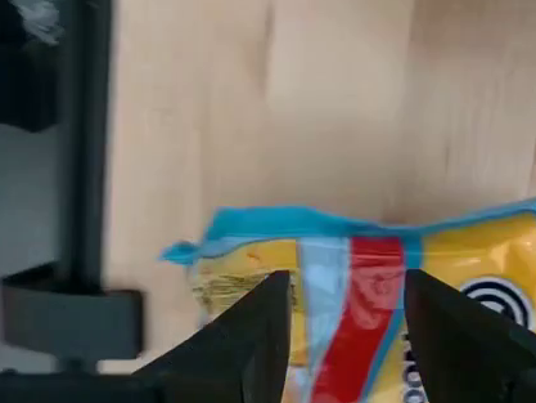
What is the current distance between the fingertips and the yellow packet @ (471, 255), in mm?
30 mm.
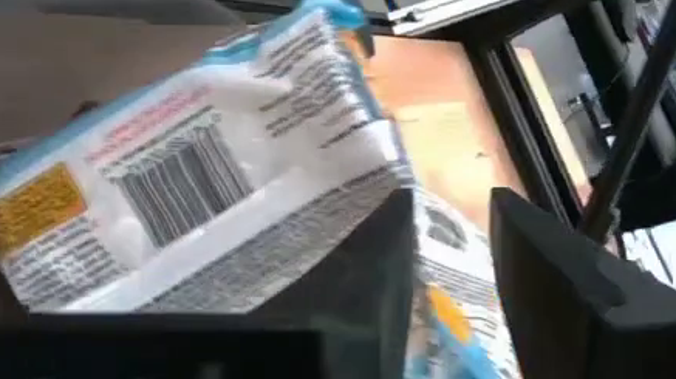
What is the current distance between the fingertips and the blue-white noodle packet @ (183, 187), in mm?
79 mm.
